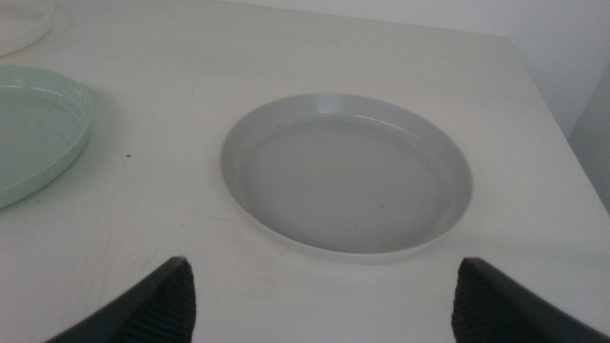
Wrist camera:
Where's the mint green bowl located at [45, 104] relative to the claw, left or right? Tell me briefly.
=> I'm going with left.
How far forward must the end effector still travel before its fingertips draw even with the mint green bowl located at [45, 104]? Tell me briefly.
=> The mint green bowl located at [45, 104]: 0.26 meters.
